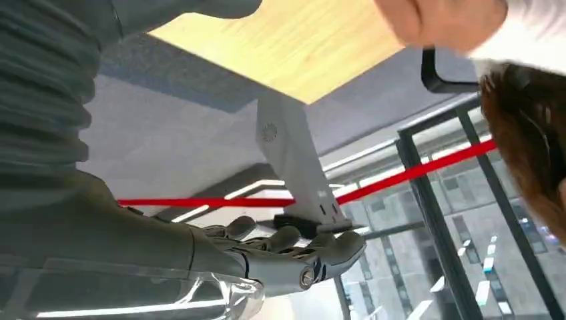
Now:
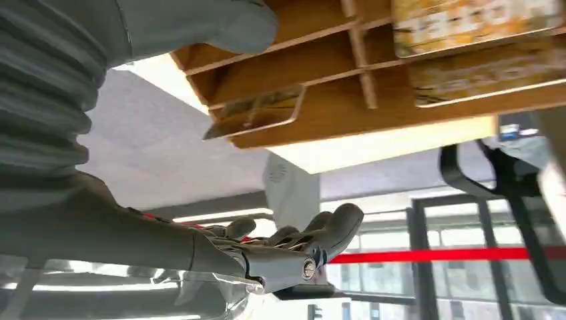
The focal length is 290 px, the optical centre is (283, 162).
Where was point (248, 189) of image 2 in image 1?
[242, 166]
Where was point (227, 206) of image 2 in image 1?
[225, 188]
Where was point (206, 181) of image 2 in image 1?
[199, 168]
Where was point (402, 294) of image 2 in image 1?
[409, 223]
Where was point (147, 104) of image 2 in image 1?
[119, 103]
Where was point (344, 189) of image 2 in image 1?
[333, 140]
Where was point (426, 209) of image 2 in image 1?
[414, 137]
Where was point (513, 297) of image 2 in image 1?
[508, 193]
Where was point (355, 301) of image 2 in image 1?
[368, 240]
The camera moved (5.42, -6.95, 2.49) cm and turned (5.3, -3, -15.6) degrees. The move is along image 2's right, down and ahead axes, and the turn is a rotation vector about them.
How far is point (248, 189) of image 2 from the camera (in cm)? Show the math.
Match in image 1: (242, 166)
Lens distortion: small
Corrected for the turn = (242, 166) rotated by (-5.3, 3, 15.6) degrees = (254, 183)
Parallax in x = 254 - 248 = 6 px, too small to triangulate
Depth ~ 325.3 cm
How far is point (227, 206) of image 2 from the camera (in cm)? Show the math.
Match in image 1: (225, 188)
Lens distortion: small
Corrected for the turn = (225, 188) rotated by (-5.3, 3, 15.6) degrees = (231, 200)
Parallax in y = 200 - 206 = -6 px, too small to triangulate
Depth ~ 350.4 cm
